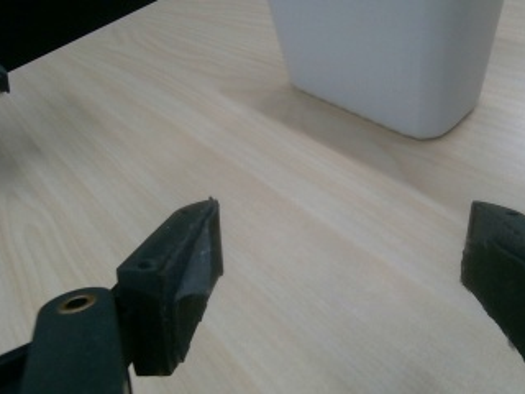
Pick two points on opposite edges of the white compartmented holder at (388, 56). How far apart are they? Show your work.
Real size ≈ 13.6 cm
Edges: (289, 68), (484, 68)
Size in pixels = 484 − 289 = 195 px
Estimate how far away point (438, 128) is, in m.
0.22
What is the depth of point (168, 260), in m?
0.07
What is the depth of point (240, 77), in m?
0.32
